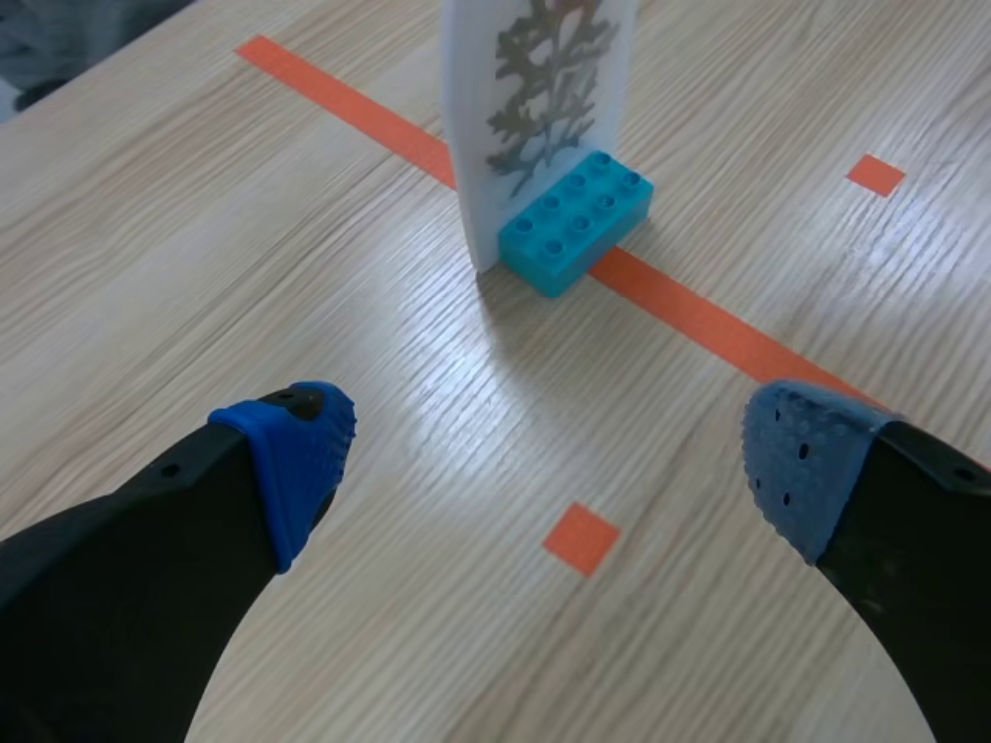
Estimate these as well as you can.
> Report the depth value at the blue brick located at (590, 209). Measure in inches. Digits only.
9.8
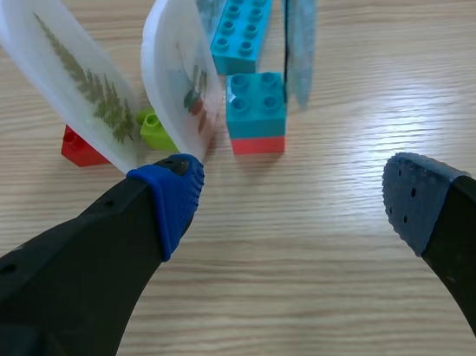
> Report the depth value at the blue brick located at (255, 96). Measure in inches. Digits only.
6.9
